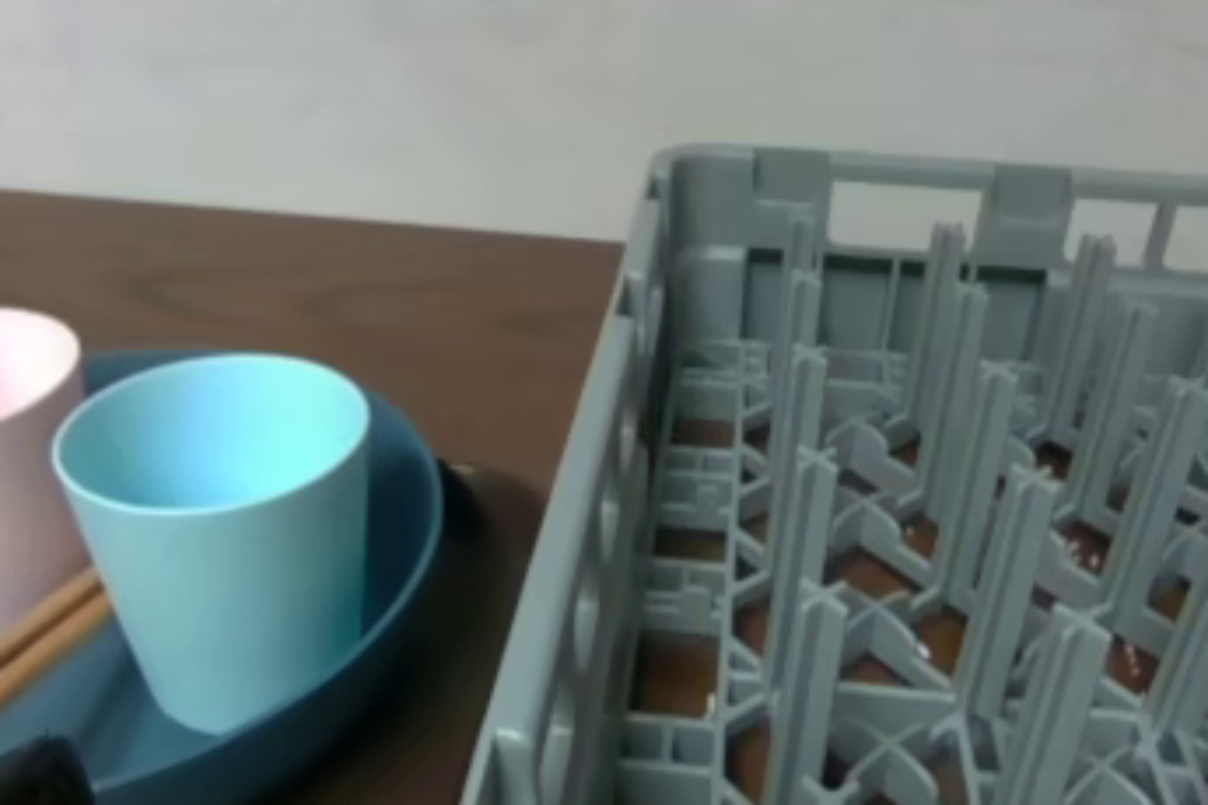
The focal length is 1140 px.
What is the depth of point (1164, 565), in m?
0.366
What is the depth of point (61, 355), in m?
0.316
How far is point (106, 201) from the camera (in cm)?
64.3
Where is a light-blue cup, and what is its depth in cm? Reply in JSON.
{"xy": [208, 456], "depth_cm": 31.4}
